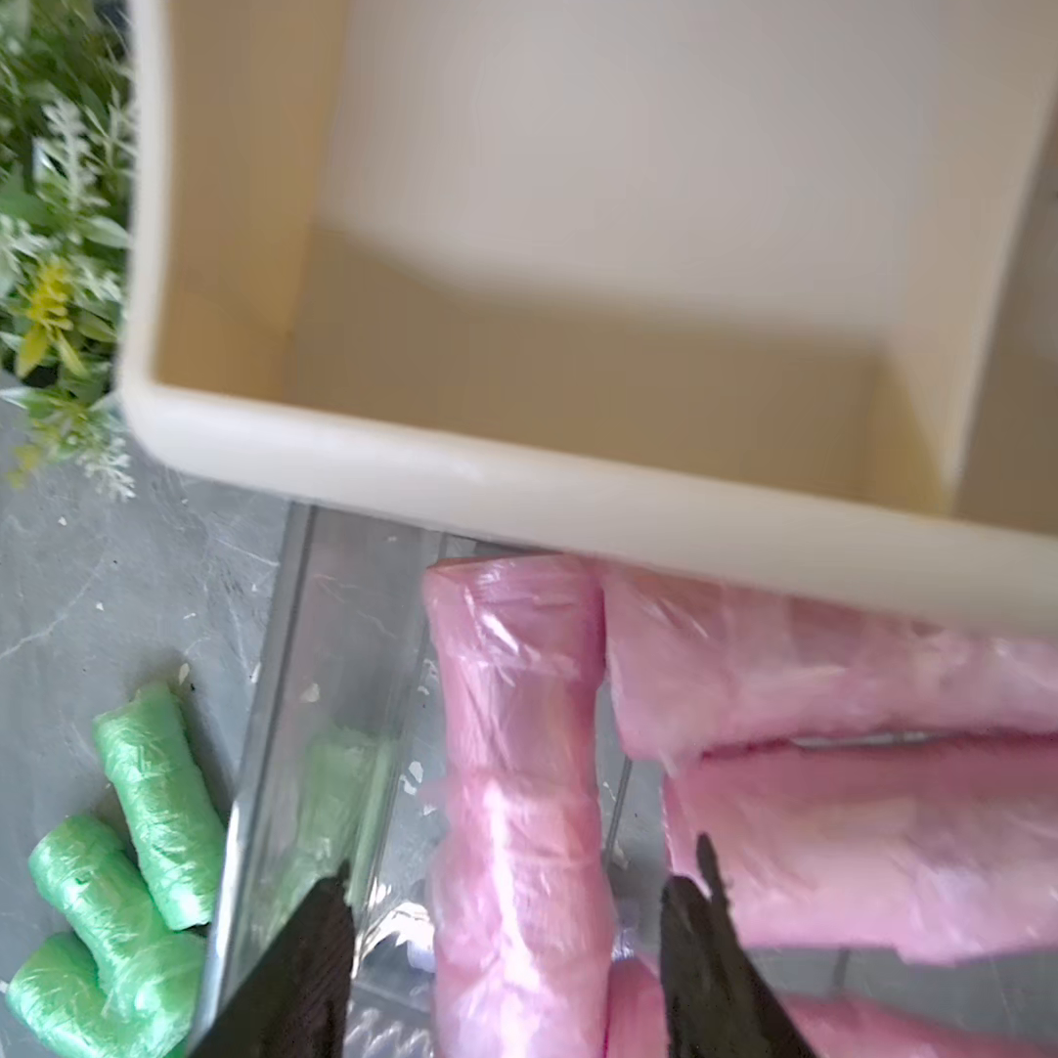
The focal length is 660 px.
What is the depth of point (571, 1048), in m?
0.119
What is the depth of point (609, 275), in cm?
8.8
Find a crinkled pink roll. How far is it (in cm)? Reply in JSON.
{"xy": [948, 850], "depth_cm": 11.0}
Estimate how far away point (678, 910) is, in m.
0.085
